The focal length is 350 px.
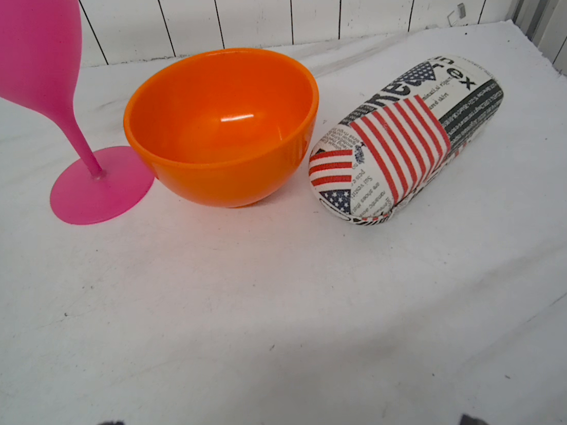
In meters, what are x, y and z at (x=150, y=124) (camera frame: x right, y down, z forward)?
(-0.083, -0.050, 0.225)

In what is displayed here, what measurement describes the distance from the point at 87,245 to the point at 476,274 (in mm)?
236

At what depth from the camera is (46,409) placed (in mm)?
159

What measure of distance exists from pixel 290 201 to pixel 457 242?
0.106 metres

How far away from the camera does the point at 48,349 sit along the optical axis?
0.179 meters

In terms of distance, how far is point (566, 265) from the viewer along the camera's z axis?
187mm

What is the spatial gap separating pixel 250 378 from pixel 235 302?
4.1 centimetres

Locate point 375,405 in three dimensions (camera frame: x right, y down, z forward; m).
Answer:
(0.042, 0.081, 0.148)

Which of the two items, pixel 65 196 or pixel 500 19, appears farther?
pixel 500 19

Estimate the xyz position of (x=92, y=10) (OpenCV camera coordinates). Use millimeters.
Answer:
(-189, -185, 366)

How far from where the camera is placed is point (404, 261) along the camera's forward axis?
19.6 centimetres

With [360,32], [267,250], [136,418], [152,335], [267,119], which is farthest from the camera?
[360,32]

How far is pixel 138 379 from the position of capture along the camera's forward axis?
0.540 feet

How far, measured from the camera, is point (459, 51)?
34.7 cm

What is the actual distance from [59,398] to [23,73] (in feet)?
0.483

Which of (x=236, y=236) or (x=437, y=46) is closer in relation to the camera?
(x=236, y=236)

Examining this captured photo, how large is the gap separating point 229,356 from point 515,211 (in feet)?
0.627

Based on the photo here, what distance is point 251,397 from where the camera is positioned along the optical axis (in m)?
0.155

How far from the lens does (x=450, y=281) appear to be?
185 mm

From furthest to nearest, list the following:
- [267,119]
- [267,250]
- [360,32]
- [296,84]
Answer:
[360,32] > [267,119] > [296,84] > [267,250]

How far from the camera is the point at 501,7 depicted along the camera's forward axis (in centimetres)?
38.8

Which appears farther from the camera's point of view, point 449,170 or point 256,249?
point 449,170

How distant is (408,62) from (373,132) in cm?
17.2
